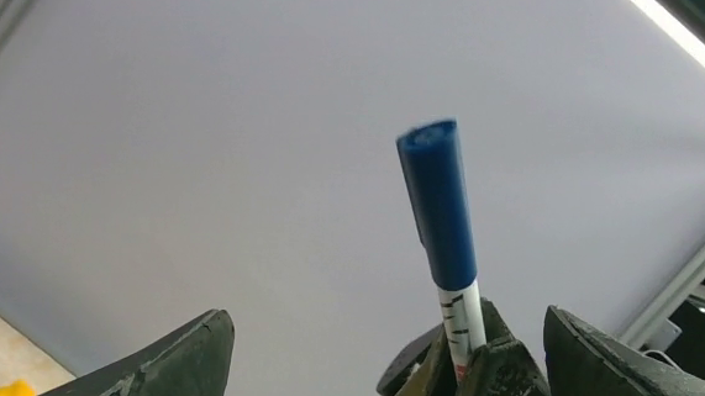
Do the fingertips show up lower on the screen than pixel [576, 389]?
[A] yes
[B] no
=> [B]
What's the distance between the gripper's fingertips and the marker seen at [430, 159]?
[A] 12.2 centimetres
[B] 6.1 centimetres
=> [B]
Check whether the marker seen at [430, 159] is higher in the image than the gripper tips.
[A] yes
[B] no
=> [A]
